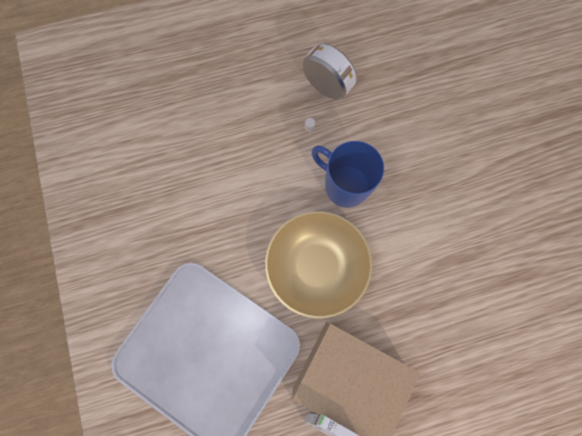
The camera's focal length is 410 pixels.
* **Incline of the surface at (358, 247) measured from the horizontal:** 55°
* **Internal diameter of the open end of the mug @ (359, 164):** 7 cm
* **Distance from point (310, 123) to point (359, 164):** 10 cm
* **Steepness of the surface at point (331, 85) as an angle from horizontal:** 90°
